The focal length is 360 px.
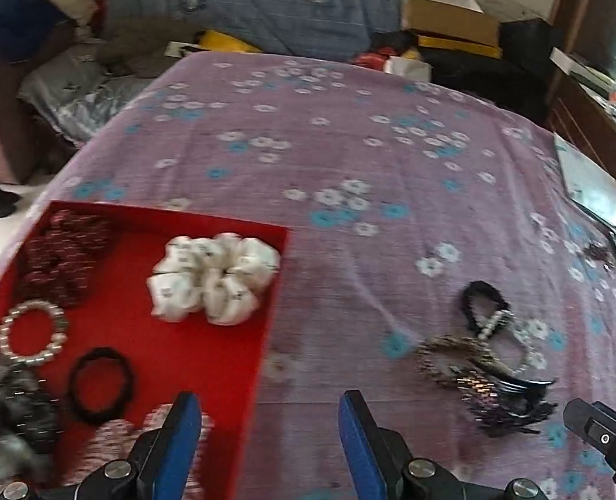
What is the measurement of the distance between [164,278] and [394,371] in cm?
18.2

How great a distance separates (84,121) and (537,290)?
1.53 meters

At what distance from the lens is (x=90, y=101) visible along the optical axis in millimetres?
1188

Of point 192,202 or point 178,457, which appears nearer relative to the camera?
point 178,457

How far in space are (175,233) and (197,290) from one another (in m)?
0.07

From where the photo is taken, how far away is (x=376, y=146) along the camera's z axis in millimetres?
446

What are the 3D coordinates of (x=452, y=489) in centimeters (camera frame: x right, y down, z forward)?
(3.4, 5.2, 6.3)

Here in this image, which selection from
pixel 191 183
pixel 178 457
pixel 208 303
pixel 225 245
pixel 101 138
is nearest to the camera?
pixel 178 457

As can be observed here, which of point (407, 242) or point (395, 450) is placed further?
point (407, 242)

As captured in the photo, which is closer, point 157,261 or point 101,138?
point 157,261

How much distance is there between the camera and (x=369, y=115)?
1.649 ft

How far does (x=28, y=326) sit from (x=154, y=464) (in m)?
0.25

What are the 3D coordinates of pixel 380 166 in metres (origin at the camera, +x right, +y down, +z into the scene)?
(0.087, -0.100, 0.416)

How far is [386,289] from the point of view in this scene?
30.2cm

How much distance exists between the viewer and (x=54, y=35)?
120.0 centimetres

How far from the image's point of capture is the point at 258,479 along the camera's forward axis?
7.49 inches

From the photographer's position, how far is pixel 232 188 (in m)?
0.36

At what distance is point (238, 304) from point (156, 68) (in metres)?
1.50

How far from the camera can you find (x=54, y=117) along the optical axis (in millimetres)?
1201

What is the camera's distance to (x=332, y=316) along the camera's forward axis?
0.28m

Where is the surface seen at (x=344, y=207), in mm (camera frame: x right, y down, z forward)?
(37, -43, 361)

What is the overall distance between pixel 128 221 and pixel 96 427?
0.18 m

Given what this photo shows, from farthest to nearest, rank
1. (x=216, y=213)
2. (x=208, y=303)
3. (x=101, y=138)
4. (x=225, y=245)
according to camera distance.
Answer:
1. (x=101, y=138)
2. (x=216, y=213)
3. (x=225, y=245)
4. (x=208, y=303)
